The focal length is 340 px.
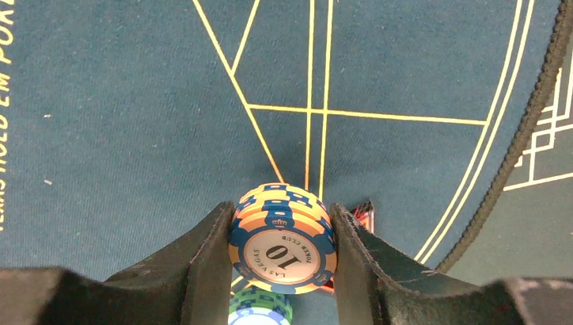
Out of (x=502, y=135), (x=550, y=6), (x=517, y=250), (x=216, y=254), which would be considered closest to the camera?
(x=216, y=254)

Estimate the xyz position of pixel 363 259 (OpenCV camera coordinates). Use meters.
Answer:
(0.020, 0.025, 0.088)

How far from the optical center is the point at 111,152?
16.2 cm

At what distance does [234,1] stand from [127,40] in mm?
47

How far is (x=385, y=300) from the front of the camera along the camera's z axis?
69 millimetres

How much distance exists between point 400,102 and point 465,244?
9.2cm

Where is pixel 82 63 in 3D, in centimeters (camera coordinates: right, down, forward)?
(-8.6, -4.1, 14.4)

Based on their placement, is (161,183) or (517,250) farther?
(517,250)

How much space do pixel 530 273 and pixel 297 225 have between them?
0.175 meters

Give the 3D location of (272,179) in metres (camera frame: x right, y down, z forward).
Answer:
(-0.007, 0.008, 0.168)

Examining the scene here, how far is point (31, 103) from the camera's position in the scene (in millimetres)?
152

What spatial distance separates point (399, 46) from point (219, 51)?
2.90 inches

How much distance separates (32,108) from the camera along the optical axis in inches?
6.02

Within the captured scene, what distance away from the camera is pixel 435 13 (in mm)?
136

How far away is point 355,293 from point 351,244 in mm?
14

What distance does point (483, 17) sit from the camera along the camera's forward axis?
136 millimetres

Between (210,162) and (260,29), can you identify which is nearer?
(260,29)

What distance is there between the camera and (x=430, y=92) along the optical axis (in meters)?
0.149

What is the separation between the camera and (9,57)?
0.143m

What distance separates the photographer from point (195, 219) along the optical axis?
0.587 feet

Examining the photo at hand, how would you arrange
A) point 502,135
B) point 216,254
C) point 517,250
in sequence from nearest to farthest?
point 216,254 < point 502,135 < point 517,250

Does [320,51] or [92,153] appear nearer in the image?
[320,51]
